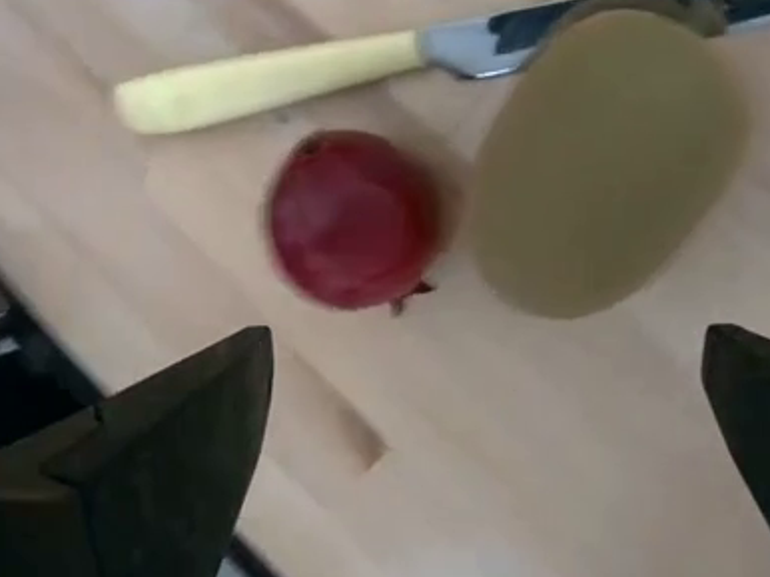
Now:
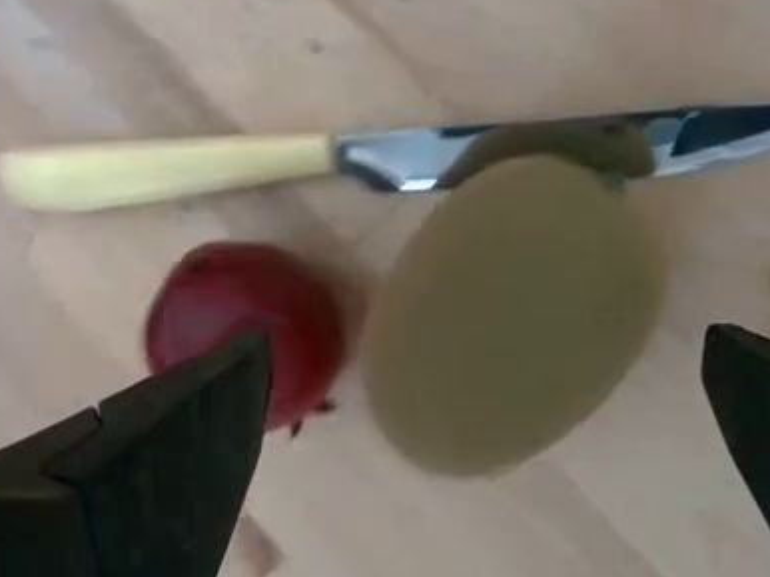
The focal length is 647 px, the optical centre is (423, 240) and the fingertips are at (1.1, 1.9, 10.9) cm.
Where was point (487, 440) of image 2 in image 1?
[578, 286]
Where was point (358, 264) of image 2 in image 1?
[451, 152]
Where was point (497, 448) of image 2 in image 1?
[585, 292]
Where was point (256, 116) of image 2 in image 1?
[346, 26]
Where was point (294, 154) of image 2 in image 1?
[385, 52]
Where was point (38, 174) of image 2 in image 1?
[151, 97]
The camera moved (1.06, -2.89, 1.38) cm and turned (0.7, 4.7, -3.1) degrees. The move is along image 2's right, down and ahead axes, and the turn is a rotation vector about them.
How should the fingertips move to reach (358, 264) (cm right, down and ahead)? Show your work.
Same point in image 1: (451, 152)
Lens distortion: small
Corrected for the turn = (451, 152) rotated by (-0.7, -4.7, 3.1) degrees = (402, 160)
Shift in y = 160 - 264 = -104 px
Pixels from centre = 160 - 240 = -80 px
Depth = (focal length * move down - pixels from centre * move ahead) / shift = (647 * (-2.89) - (-80) * 1.38) / (-104) = (-1869.83 - (-110.4)) / (-104) = -1759.43 / (-104) = 16.9 cm
Right of the camera = (x - centre x) * depth / focal length = (358 - 423) * 16.9 / 647 = -1.7 cm
Down from the camera = (y - centre y) * depth / focal length = (264 - 240) * 16.9 / 647 = 0.6 cm
Offset = (right, down, depth) - fingertips = (-1.7, 0.6, 16.9) - (1.1, 1.9, 10.9) = (-2.8, -1.3, 6.0) cm
Between the fingers? no
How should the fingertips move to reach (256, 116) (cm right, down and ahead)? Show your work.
Same point in image 1: (346, 26)
Lens distortion: small
Corrected for the turn = (346, 26) rotated by (-0.7, -4.7, 3.1) degrees = (304, 27)
Shift in y = 27 - 116 = -89 px
Pixels from centre = 27 - 240 = -213 px
Depth = (focal length * move down - pixels from centre * move ahead) / shift = (647 * (-2.89) - (-213) * 1.38) / (-89) = (-1869.83 - (-293.94)) / (-89) = -1575.89 / (-89) = 17.7 cm
Right of the camera = (x - centre x) * depth / focal length = (256 - 423) * 17.7 / 647 = -4.6 cm
Down from the camera = (y - centre y) * depth / focal length = (116 - 240) * 17.7 / 647 = -3.4 cm
Offset = (right, down, depth) - fingertips = (-4.6, -3.4, 17.7) - (1.1, 1.9, 10.9) = (-5.7, -5.3, 6.8) cm
Between the fingers? no
